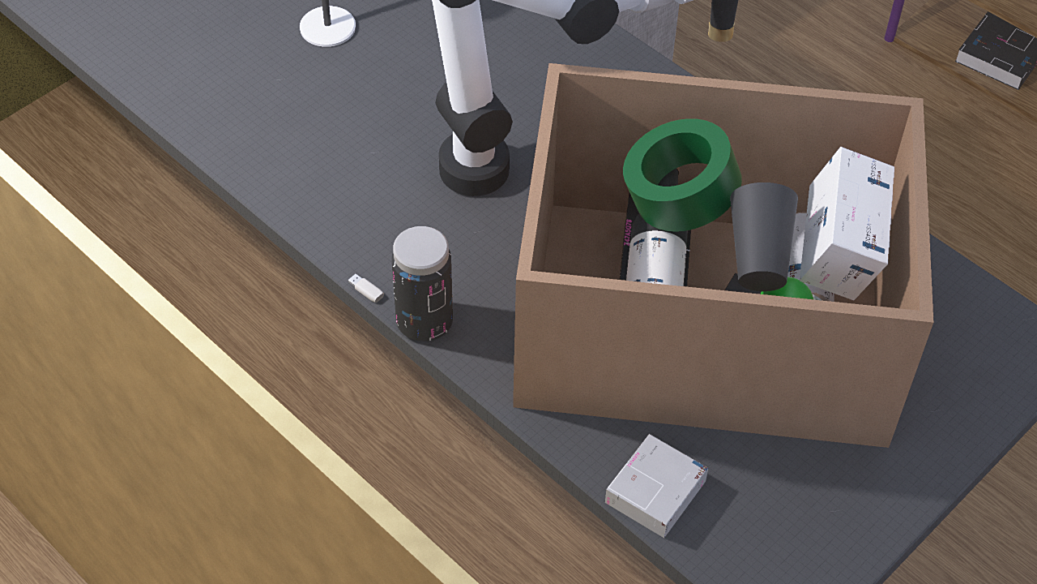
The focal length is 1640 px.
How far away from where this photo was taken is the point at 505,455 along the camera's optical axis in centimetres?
269.0

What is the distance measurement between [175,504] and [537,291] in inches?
20.26

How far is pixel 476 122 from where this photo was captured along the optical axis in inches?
72.61

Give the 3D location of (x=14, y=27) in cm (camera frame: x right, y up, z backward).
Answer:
(-92.9, 48.8, -302.4)

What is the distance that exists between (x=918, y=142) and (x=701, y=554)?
1.581 feet

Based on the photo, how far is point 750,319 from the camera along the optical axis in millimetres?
1589

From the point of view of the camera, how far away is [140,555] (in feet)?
6.95

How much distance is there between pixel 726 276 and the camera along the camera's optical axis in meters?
1.87

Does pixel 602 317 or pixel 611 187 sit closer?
pixel 602 317

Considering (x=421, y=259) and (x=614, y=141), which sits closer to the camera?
(x=421, y=259)

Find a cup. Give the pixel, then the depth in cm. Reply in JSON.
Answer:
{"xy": [763, 234], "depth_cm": 164.2}

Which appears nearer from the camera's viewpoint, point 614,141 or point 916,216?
point 916,216

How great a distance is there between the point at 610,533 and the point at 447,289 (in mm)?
958

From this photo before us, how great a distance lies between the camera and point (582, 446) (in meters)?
1.73

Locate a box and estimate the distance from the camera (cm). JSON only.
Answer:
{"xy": [656, 485], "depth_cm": 166.7}

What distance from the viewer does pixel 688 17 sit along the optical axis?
3.34m

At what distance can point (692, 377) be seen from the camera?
65.95 inches

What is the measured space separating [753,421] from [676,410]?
81 mm

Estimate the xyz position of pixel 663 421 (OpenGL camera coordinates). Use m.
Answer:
(0.154, -0.137, -1.744)
